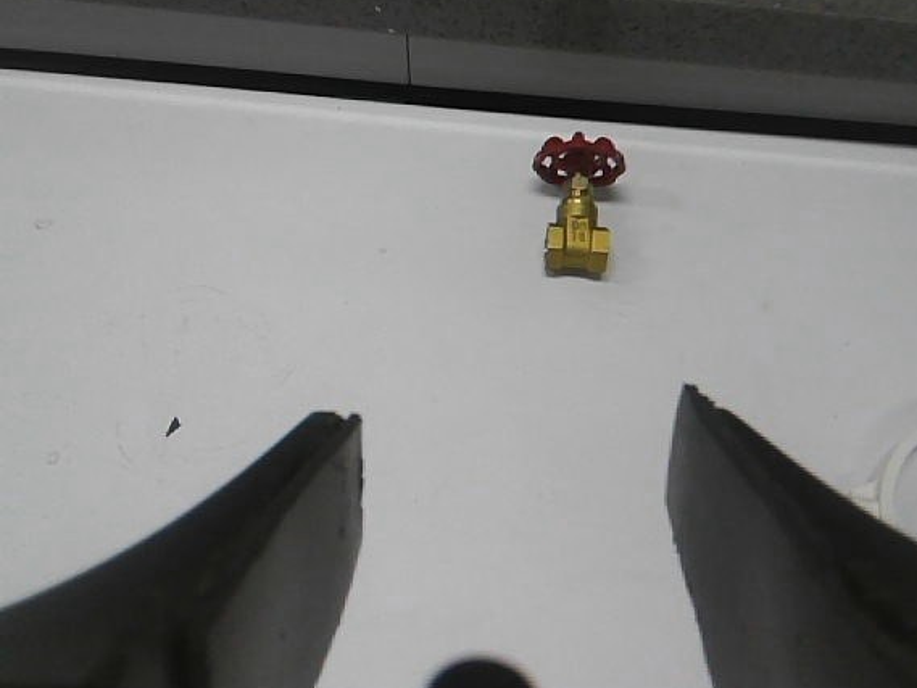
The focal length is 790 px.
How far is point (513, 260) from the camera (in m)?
0.443
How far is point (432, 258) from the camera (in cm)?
43.8
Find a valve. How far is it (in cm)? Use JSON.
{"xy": [577, 163], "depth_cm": 44.9}
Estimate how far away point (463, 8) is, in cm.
44.4
